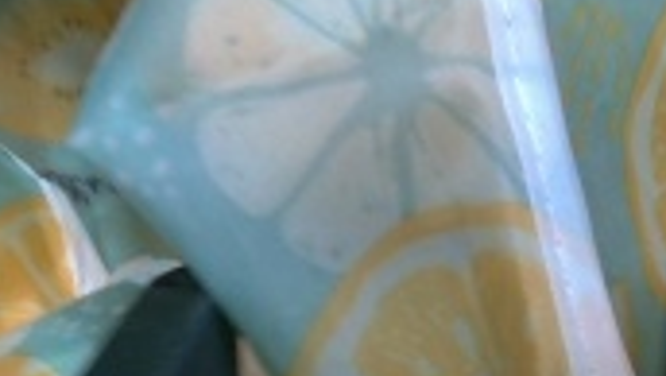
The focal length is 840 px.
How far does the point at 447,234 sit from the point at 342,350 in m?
0.016

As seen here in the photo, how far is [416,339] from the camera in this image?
0.084m

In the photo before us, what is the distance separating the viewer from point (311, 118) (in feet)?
0.292

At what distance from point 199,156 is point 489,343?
0.036m

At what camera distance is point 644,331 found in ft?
0.328

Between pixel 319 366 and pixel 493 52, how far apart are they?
0.036 m

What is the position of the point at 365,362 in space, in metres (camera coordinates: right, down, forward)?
(0.003, 0.018, 0.084)

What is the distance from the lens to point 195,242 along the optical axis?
89 mm

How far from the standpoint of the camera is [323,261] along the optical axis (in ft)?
0.284

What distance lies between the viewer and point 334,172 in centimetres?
8.8

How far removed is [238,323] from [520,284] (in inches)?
1.18

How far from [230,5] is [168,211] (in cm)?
2.3

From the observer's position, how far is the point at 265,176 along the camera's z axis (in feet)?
0.291

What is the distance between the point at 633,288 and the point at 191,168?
5.4 cm

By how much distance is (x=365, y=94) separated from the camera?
8.8 cm

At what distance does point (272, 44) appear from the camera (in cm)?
9.1

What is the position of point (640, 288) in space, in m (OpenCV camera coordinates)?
(0.038, 0.012, 0.100)

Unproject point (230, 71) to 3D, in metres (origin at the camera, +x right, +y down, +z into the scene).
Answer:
(-0.011, -0.012, 0.091)
